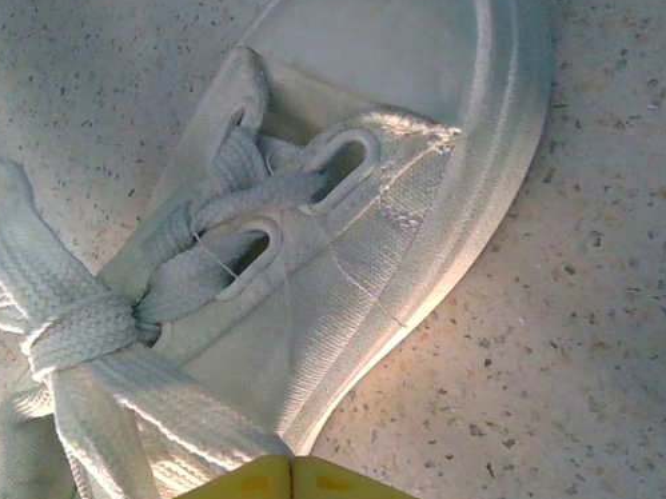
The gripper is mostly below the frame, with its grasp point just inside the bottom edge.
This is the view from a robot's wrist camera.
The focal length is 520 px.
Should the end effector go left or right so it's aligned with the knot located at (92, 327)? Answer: Left, as far as I can tell.
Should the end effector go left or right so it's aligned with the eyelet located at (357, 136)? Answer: Right, as far as I can tell.
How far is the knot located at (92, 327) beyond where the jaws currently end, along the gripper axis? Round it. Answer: Approx. 3 cm.
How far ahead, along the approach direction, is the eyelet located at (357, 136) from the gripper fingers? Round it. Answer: I'd say 6 cm.
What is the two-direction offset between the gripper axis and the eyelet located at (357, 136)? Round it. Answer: You'd move 1 cm right and 5 cm up.
